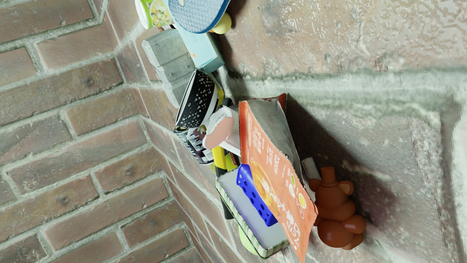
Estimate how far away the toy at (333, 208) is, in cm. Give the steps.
Edge pixels: (321, 167), (349, 250)
Actual span ≈ 13.1 cm
Apparent span = √((349 − 321)² + (250 − 167)²) = 88 px
Focal length ≈ 330 px
Distance = focal length × actual span / apparent span = 330 × 13.1 / 88 = 49.1 cm
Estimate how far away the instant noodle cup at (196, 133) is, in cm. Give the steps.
Edge pixels: (178, 137), (233, 110)
Actual span ≈ 15.7 cm
Apparent span = √((233 − 178)² + (137 − 110)²) = 61 px
Distance = focal length × actual span / apparent span = 330 × 15.7 / 61 = 84.9 cm
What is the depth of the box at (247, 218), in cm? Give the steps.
Edge pixels: (224, 173), (277, 252)
Actual span ≈ 20.5 cm
Apparent span = √((277 − 224)² + (252 − 173)²) = 95 px
Distance = focal length × actual span / apparent span = 330 × 20.5 / 95 = 71.2 cm
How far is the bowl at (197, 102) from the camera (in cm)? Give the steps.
Edge pixels: (206, 74), (186, 128)
Actual span ≈ 11.9 cm
Apparent span = √((206 − 186)² + (128 − 74)²) = 58 px
Distance = focal length × actual span / apparent span = 330 × 11.9 / 58 = 67.7 cm
